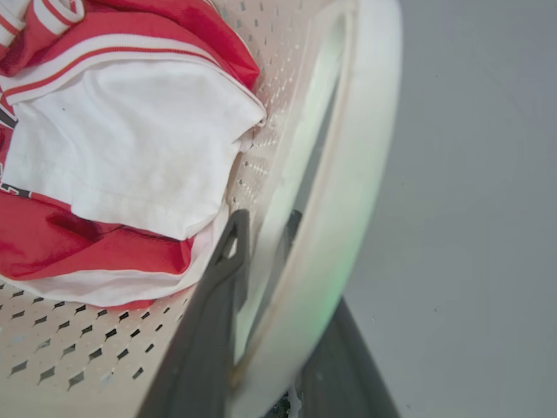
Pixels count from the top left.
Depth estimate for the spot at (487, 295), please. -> Roughly 317 millimetres
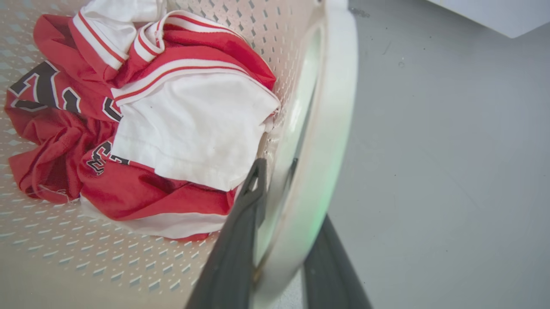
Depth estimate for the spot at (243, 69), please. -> Roughly 212 millimetres
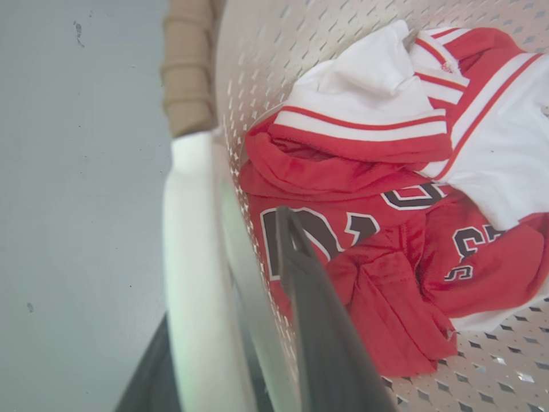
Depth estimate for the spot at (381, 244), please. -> Roughly 221 millimetres
